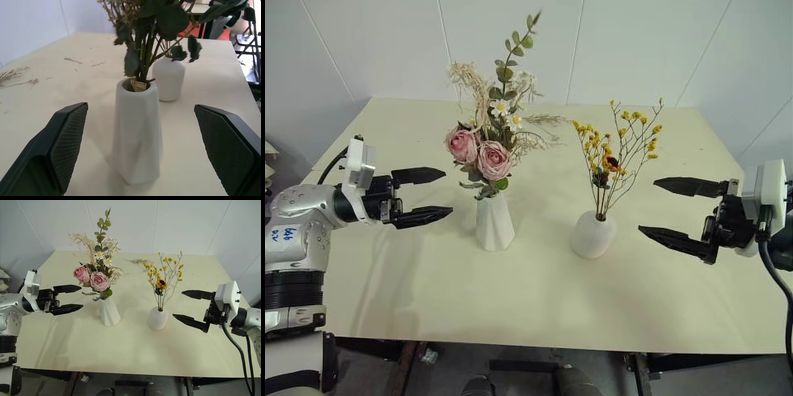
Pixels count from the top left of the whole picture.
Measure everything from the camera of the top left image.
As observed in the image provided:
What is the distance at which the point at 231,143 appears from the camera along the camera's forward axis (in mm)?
68

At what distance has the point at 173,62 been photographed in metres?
0.318

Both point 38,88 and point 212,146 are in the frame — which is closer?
point 212,146

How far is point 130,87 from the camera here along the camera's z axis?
183 mm

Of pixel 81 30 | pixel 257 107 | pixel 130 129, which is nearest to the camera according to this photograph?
pixel 130 129

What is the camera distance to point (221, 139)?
75mm

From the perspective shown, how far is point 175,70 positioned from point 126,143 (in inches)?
7.56

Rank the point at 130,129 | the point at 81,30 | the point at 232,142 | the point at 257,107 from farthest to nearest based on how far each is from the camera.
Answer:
the point at 81,30
the point at 257,107
the point at 130,129
the point at 232,142

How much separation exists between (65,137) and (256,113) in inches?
15.42

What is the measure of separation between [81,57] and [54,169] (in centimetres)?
62.1

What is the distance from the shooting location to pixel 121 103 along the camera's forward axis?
0.172m

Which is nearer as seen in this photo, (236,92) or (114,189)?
(114,189)

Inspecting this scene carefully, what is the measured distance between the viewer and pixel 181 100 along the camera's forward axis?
0.371m

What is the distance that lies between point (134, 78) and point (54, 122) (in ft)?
0.376

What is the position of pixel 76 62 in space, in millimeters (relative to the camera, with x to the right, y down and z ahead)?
(-200, -135, 592)

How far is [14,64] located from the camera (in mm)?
598

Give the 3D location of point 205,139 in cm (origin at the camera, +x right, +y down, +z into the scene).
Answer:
(4.3, 2.3, 9.1)

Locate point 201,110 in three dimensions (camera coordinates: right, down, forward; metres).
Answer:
(0.043, 0.007, 0.098)

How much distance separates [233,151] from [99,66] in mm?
527

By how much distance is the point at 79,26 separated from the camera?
849mm

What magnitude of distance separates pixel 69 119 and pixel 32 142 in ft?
0.056

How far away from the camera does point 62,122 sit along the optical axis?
71 millimetres
